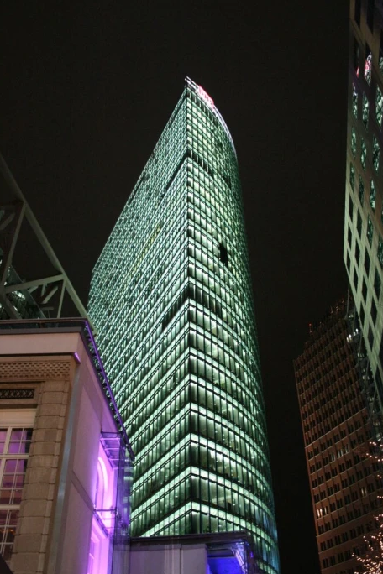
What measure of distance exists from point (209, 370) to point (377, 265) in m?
30.4

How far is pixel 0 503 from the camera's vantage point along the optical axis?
18810 millimetres

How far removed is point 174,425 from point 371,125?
4443cm

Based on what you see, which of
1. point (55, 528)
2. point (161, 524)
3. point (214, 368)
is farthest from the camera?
point (214, 368)

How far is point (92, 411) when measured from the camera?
23.9 metres

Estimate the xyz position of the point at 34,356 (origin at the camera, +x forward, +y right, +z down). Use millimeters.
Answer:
(22201, -6432, 2848)

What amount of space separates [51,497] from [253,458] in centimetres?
6214

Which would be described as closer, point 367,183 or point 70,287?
point 70,287

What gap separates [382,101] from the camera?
45.7 meters

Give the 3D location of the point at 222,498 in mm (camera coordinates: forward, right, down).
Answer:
(65358, 3739, 25827)

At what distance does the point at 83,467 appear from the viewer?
21.9 metres

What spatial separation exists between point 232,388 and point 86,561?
58.8 m

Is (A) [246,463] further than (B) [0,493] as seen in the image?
Yes

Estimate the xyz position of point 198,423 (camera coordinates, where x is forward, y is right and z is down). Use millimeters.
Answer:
(69106, 925, 17559)

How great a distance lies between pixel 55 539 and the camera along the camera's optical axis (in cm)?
1803

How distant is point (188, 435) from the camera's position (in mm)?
67441

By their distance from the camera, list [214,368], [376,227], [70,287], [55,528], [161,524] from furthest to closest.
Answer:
[214,368]
[161,524]
[376,227]
[70,287]
[55,528]

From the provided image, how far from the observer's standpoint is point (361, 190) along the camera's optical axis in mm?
57455

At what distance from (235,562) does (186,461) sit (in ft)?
102

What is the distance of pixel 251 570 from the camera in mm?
38440

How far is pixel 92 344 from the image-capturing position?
24807mm

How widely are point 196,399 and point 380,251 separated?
31.8 meters

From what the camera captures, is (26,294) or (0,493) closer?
(0,493)
